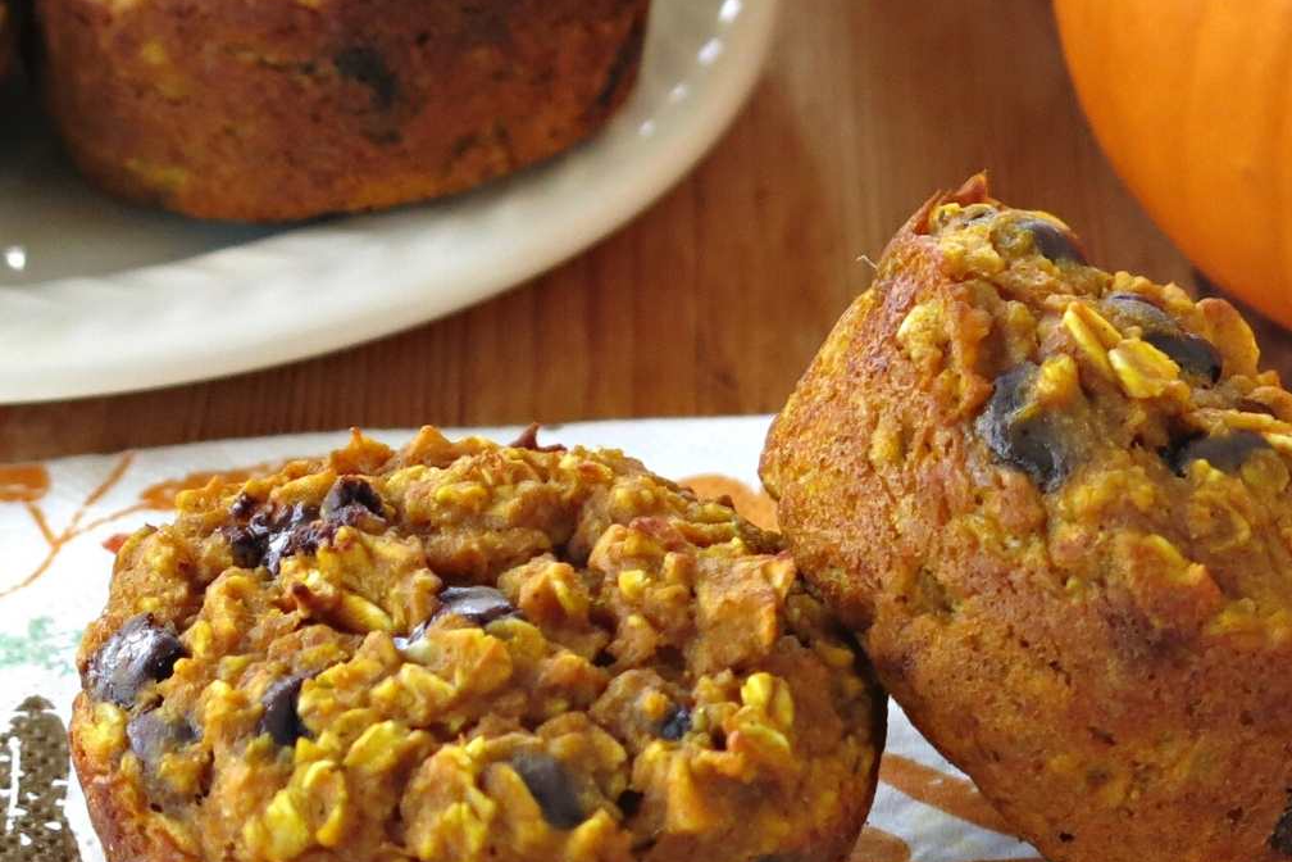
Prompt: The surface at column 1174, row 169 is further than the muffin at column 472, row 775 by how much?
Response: 11.6 centimetres

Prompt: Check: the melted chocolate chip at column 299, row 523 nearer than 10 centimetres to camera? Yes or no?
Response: No

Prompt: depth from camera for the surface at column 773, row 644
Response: 26.9 centimetres

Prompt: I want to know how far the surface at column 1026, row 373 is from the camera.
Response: 27.0 centimetres

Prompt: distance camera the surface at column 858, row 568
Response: 27.4 centimetres

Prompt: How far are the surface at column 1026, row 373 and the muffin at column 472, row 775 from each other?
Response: 5.8 centimetres

